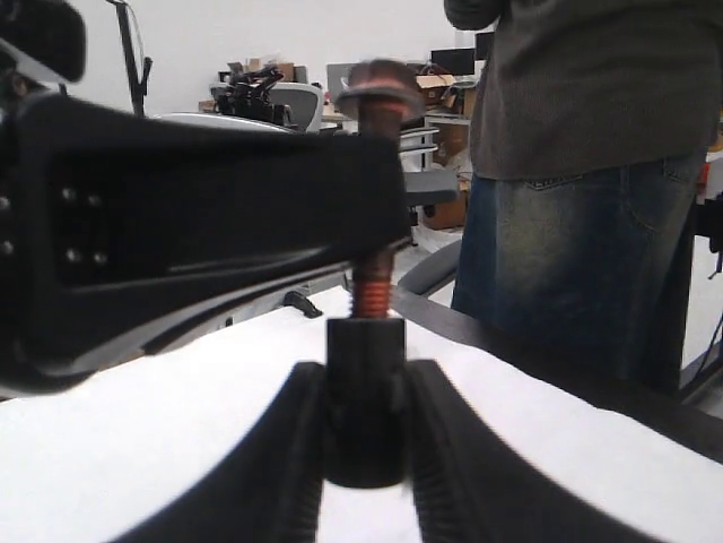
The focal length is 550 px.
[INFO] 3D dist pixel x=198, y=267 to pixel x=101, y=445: 490mm
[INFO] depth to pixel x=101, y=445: 518mm
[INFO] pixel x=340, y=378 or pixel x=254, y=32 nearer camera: Pixel x=340, y=378
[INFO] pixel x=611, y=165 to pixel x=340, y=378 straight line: 668mm
